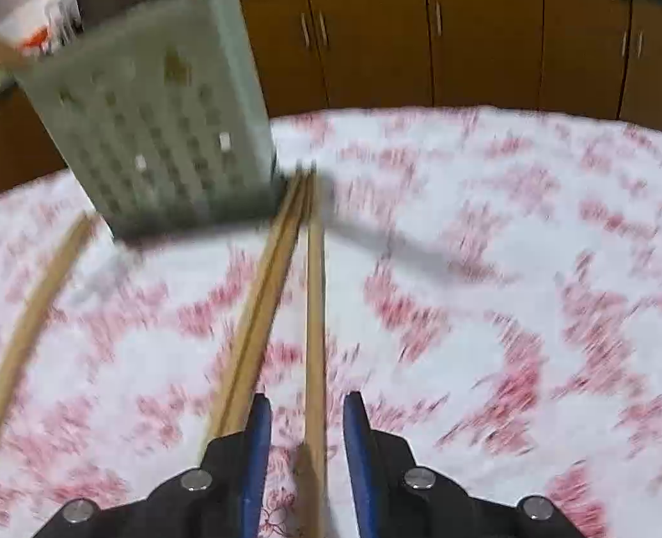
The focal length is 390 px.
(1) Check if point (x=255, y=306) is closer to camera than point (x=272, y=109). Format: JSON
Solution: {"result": true}
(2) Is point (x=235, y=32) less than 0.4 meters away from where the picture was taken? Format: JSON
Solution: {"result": true}
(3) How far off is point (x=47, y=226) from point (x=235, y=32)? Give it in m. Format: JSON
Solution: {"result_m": 0.271}
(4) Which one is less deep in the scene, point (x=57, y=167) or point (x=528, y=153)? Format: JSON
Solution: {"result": "point (x=528, y=153)"}
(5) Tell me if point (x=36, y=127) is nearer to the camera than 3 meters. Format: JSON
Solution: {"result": true}
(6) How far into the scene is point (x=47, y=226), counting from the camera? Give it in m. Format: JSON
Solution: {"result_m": 0.306}
